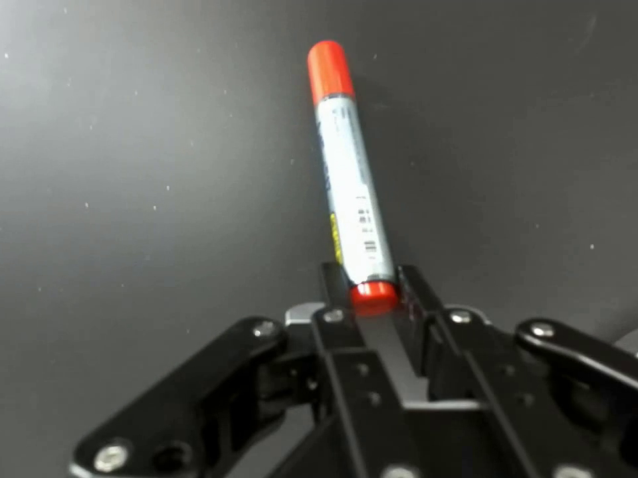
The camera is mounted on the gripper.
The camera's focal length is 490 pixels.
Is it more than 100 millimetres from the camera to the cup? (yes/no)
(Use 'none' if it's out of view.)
none
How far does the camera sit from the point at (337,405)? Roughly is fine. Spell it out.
Ninety millimetres
